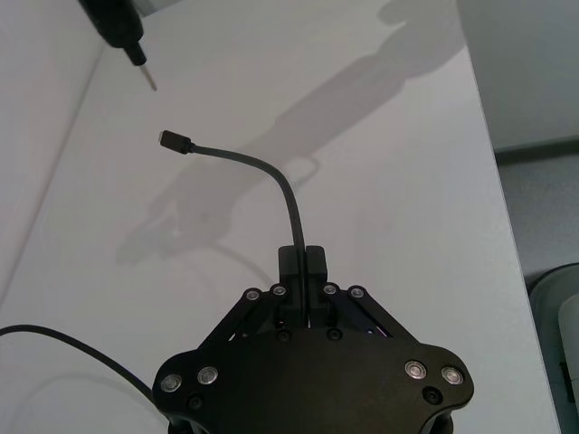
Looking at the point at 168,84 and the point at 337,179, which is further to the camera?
the point at 168,84

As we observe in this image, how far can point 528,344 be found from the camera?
0.682ft

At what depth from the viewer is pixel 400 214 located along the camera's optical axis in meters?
0.275

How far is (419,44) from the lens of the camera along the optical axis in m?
0.361

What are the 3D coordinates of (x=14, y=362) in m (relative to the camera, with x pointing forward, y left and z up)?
(0.348, 0.271, -0.142)

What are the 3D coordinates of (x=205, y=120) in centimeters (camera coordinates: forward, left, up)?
(42.7, 9.9, 11.8)

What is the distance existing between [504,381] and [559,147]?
114.9 centimetres

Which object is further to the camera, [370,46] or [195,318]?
[370,46]

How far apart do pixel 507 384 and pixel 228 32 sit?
52.9 centimetres

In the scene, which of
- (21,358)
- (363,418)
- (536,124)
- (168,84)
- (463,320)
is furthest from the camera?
(536,124)

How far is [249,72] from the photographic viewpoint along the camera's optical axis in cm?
44.3

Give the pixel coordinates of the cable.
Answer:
[288,195]

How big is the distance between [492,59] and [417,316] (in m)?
0.788

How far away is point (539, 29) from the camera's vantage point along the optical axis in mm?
724

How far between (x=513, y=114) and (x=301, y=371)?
1052 mm

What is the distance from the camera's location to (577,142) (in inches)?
41.26

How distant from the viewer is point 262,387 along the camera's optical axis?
99 millimetres

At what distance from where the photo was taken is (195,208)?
35.7 cm
